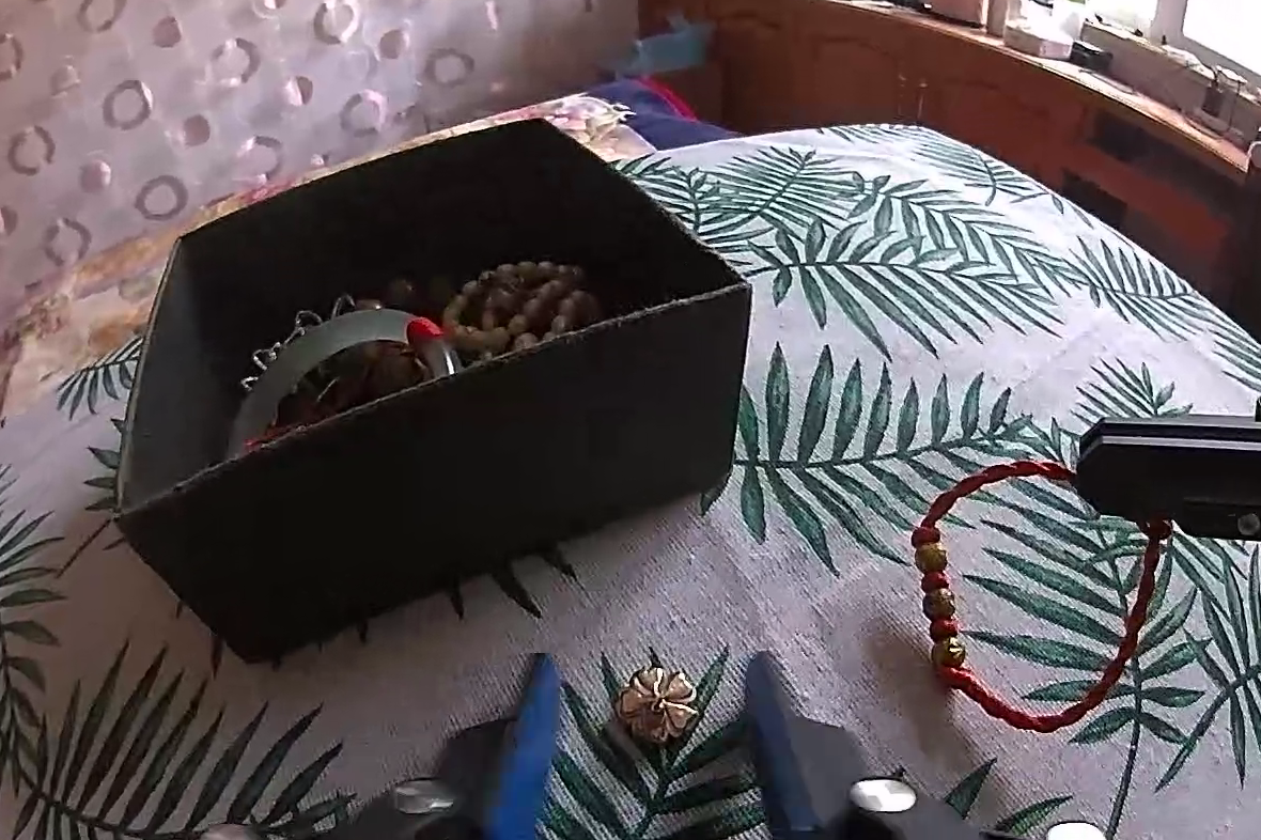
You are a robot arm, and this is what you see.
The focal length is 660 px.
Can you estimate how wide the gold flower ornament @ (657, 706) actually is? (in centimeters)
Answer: 1.5cm
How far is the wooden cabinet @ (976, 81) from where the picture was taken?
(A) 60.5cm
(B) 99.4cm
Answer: (B) 99.4cm
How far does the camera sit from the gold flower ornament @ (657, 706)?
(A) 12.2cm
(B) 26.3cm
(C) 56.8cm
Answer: (A) 12.2cm
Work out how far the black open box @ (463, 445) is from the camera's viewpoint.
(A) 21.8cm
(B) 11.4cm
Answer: (B) 11.4cm
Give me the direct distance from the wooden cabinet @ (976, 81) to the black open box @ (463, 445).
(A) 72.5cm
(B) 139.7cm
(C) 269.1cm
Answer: (B) 139.7cm
